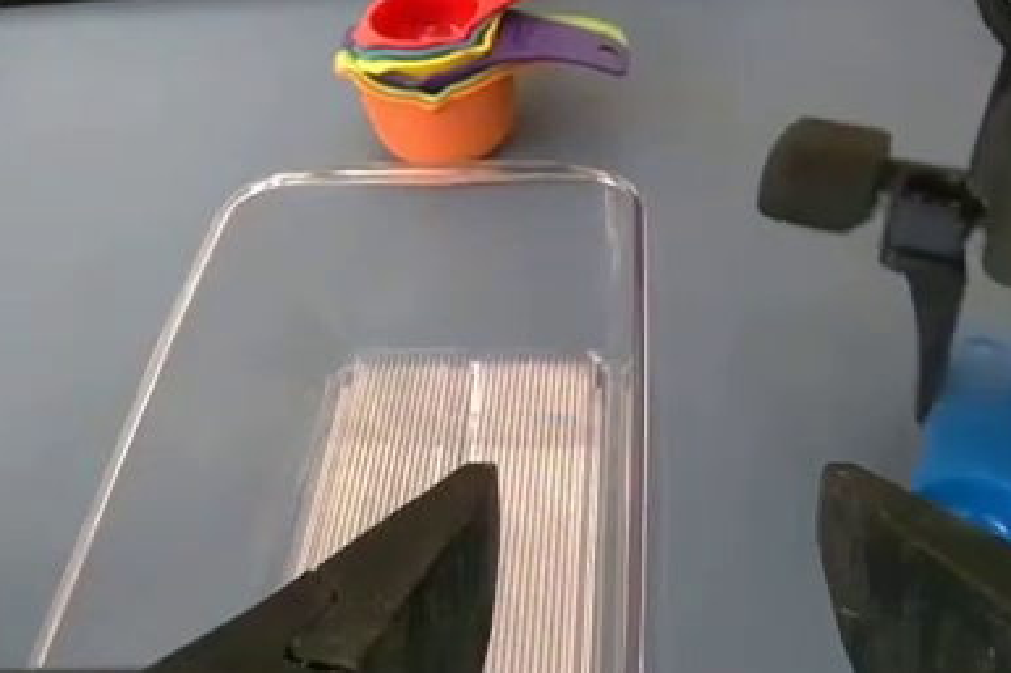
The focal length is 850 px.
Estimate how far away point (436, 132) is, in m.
0.424
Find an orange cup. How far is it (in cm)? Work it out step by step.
Position in the image: (451, 132)
Endpoints: (373, 125), (514, 115)
Span in pixels = sqrt((514 - 373)^2 + (125 - 115)^2) = 141 px
True span ≈ 7.2 cm
Distance = focal length * true span / span in pixels = 850 * 7.2 / 141 = 43.4 cm
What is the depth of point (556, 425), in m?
0.354
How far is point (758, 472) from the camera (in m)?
0.338
